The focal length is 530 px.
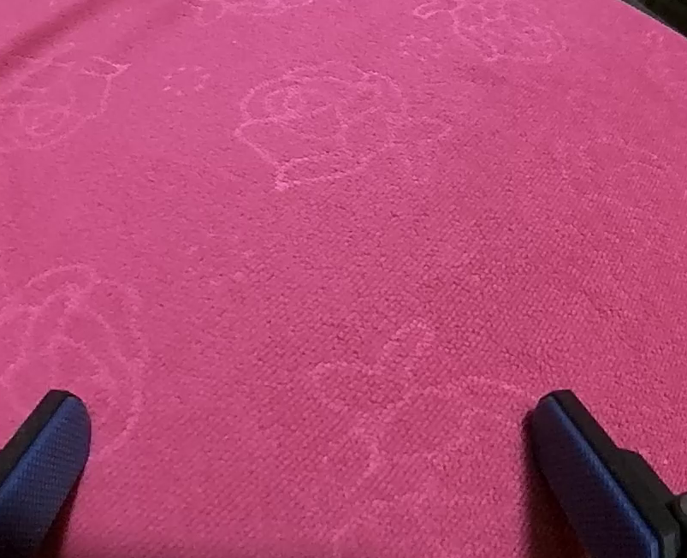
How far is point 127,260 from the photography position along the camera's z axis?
13.5cm

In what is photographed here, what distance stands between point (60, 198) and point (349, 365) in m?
0.10

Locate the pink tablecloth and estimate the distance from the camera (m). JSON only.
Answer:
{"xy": [400, 211], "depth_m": 0.149}

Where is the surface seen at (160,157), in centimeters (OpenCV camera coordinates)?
(-5.7, -3.8, 15.5)

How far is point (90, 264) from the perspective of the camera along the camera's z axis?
13.3cm

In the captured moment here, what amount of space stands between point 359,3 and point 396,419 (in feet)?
0.59

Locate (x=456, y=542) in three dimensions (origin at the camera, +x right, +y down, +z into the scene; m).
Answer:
(0.025, 0.057, 0.103)

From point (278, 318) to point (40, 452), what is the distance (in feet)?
0.21

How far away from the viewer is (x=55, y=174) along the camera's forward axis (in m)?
0.15

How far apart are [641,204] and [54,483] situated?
18.3 centimetres

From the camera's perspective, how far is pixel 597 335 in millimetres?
130

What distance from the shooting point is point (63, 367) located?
11.7 cm

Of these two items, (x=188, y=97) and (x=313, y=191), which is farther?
(x=188, y=97)

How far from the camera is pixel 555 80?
18.8 centimetres

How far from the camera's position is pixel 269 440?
0.11 meters

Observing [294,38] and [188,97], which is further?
[294,38]

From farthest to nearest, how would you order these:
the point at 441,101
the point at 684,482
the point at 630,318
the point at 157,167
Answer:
the point at 441,101 → the point at 157,167 → the point at 630,318 → the point at 684,482

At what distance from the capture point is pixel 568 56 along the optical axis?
19.8cm
